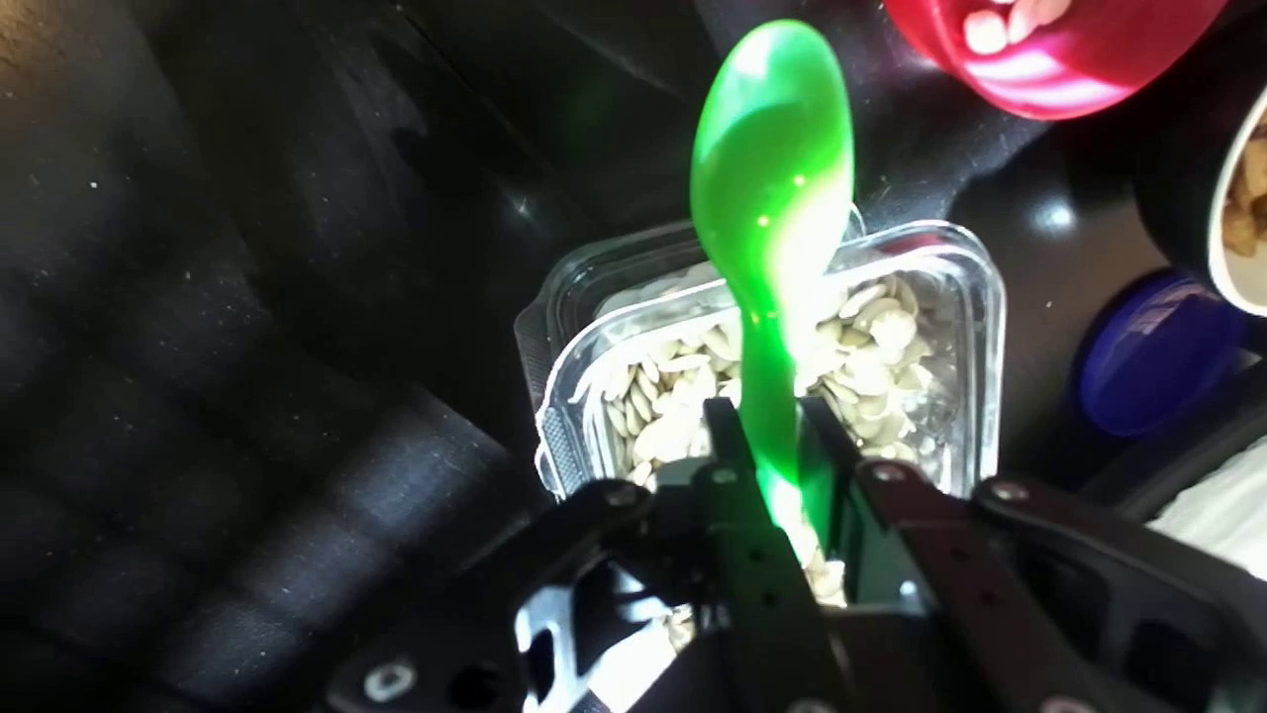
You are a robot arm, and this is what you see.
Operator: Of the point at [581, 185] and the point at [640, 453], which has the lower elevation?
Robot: the point at [581, 185]
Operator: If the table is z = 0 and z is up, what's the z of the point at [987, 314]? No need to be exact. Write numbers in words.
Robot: eight centimetres
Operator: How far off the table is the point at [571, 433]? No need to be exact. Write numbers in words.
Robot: six centimetres
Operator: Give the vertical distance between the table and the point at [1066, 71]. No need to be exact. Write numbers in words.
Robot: three centimetres
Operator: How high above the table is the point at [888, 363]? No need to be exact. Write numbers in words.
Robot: five centimetres
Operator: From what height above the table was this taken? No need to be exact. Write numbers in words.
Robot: twenty-four centimetres
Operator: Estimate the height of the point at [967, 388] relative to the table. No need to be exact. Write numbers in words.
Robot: seven centimetres
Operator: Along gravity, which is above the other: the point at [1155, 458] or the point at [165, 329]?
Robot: the point at [1155, 458]
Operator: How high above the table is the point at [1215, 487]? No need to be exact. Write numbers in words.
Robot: four centimetres
